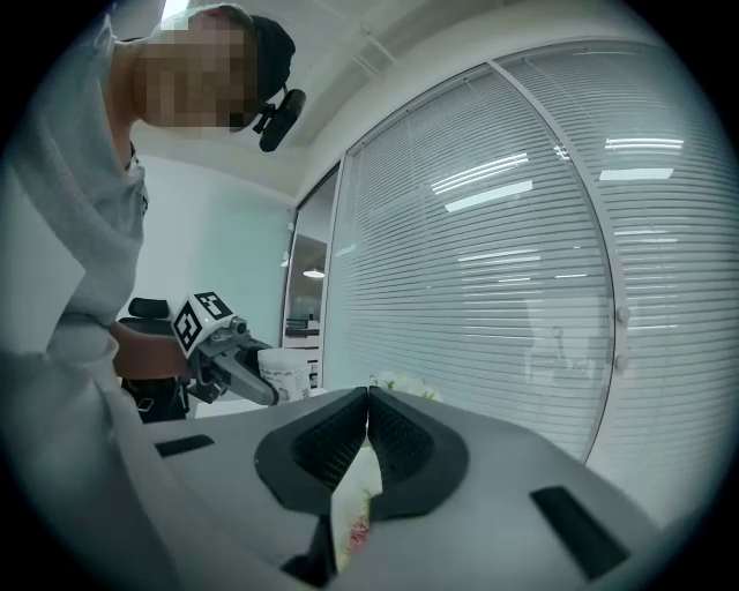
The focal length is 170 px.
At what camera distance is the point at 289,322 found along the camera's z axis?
1.676 metres

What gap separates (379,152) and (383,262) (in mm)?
697

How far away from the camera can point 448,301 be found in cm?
48.5

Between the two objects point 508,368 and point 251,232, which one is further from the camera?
point 251,232

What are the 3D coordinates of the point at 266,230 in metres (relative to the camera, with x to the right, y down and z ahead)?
(-1.035, -0.671, 1.540)

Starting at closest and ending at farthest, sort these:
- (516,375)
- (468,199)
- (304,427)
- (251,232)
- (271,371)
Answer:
1. (304,427)
2. (271,371)
3. (516,375)
4. (468,199)
5. (251,232)

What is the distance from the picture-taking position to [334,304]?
2.928ft

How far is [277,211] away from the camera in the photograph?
162.1 cm

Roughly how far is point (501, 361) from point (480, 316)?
0.127 metres

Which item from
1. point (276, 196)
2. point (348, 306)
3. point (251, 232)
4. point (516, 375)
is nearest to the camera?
point (516, 375)

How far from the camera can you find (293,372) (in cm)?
19.7

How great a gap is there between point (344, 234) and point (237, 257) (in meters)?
1.161

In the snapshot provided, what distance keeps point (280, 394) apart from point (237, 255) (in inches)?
66.15

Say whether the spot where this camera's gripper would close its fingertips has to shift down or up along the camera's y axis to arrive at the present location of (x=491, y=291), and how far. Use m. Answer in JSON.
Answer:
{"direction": "up", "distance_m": 0.067}

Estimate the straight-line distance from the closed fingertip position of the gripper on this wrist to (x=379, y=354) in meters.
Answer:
0.566

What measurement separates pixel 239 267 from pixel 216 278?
0.233 meters

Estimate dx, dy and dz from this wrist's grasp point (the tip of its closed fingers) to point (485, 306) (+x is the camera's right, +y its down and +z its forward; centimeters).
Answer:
(31.4, -2.8, 30.1)

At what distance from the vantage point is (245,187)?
55.11 inches

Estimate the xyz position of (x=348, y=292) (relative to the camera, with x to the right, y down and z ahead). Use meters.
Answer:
(-0.100, -0.020, 0.827)

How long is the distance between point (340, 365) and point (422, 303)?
1.651 feet

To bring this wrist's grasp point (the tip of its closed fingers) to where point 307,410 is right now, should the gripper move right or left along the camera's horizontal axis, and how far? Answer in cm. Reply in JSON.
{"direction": "left", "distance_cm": 2.3}

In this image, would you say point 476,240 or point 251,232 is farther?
point 251,232

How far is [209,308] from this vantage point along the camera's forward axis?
0.646 feet

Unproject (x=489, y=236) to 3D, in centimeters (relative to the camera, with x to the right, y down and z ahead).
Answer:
(33.6, -17.1, 41.6)

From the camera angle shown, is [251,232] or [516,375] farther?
[251,232]

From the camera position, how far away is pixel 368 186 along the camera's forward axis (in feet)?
2.757

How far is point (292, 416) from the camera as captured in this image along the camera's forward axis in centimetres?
6.6
